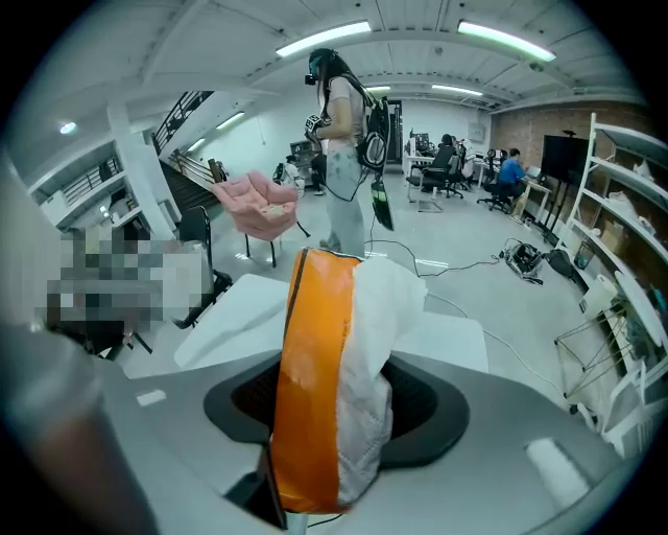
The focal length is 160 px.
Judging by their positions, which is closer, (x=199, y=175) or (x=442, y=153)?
(x=442, y=153)

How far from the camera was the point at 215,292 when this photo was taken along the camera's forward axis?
2.334 feet

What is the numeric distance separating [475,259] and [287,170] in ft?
11.736

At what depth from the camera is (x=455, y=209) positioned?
2110 millimetres

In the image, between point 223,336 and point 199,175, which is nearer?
point 223,336

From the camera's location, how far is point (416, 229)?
172.3 centimetres

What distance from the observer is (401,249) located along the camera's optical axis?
145.9 cm

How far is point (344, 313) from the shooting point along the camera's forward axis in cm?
8.1

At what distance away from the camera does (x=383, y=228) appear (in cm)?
180.5

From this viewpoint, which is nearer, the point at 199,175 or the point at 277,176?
the point at 277,176

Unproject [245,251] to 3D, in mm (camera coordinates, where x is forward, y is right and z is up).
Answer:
(1821, -1115, 265)

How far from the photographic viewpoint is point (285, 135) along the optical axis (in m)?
3.261

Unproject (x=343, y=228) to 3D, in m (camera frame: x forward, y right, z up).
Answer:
(1.110, 0.068, 0.318)

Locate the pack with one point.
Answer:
[325, 366]

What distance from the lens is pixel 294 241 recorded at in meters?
1.806

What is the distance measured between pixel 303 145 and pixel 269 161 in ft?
3.923

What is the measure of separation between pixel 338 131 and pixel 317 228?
52.95 inches

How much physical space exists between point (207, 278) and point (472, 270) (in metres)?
1.923
